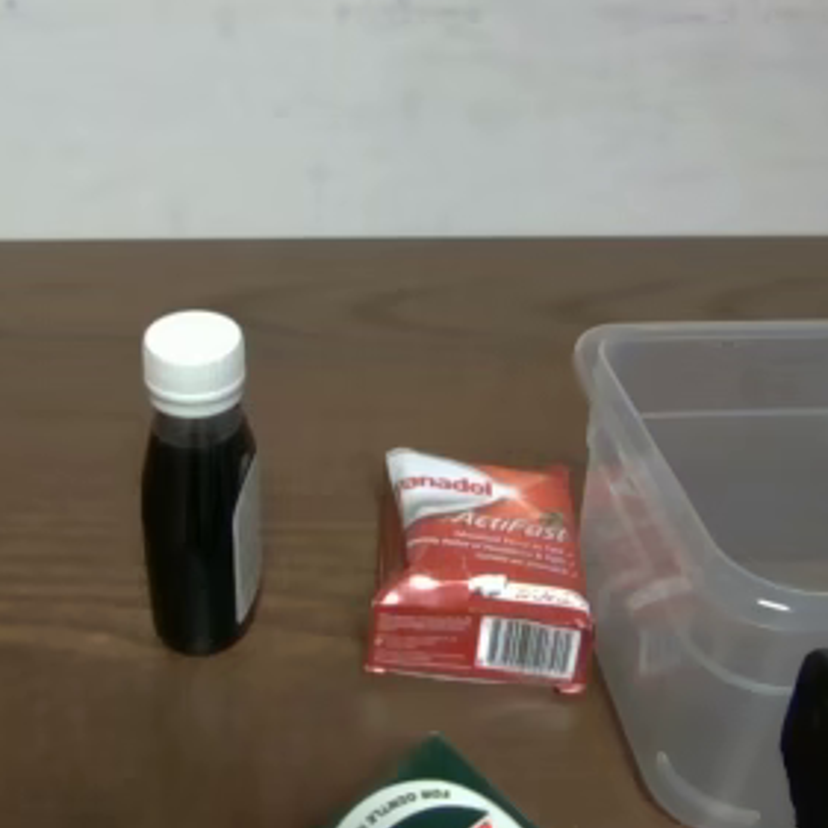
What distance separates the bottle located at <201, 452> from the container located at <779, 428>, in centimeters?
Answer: 18.9
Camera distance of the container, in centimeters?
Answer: 31.3
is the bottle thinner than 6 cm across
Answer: yes
